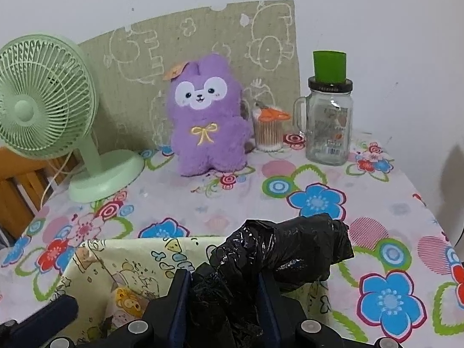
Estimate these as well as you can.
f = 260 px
If you scanned the image starting at its left edge, which would you reach last, the purple plush rabbit or the green desk fan? Answer: the purple plush rabbit
Held up as a printed transparency and seen from its reverse side, which side of the green desk fan would the purple plush rabbit be on, left or right? Answer: left
